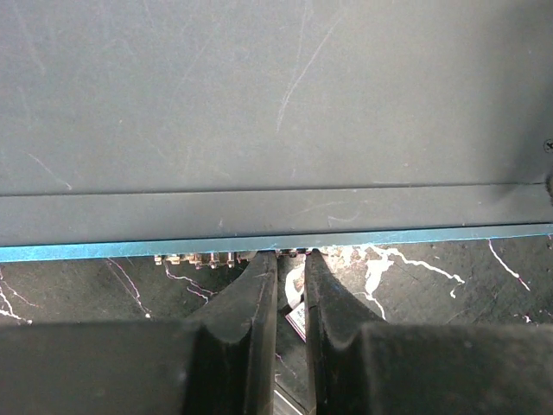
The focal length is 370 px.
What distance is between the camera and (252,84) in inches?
4.96

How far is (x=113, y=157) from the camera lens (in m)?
0.122

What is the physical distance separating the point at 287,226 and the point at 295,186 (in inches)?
0.55

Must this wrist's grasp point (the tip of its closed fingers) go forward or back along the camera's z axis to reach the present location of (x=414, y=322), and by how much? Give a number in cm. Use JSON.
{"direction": "forward", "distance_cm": 3.3}

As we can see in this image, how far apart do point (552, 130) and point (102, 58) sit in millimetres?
165

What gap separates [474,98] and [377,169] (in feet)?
0.154

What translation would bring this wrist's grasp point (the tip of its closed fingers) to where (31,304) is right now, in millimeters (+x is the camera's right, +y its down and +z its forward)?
(-109, 22, 12)

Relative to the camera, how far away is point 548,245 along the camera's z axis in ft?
0.621

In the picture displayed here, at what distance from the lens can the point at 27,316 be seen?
0.530 ft

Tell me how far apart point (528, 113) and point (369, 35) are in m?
0.069

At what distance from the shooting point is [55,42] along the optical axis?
0.119m

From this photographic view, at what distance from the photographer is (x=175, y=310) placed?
169mm

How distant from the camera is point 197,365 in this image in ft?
0.134

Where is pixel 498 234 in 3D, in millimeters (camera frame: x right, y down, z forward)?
(86, 10, 138)

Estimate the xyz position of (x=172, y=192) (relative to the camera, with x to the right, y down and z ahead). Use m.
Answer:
(-0.034, -0.005, 0.125)

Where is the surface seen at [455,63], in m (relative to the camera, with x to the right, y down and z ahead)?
(0.066, -0.053, 0.133)

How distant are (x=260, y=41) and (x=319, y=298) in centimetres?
8.7

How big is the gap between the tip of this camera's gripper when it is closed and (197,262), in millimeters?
40

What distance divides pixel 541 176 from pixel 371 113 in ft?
0.240

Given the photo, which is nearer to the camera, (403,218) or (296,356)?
(403,218)

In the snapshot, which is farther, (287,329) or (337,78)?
(287,329)

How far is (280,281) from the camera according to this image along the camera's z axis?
174mm

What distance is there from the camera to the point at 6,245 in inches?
4.72

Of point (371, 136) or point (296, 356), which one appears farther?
point (296, 356)

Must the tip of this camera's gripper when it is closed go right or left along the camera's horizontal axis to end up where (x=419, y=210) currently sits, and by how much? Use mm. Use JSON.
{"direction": "right", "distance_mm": 46}
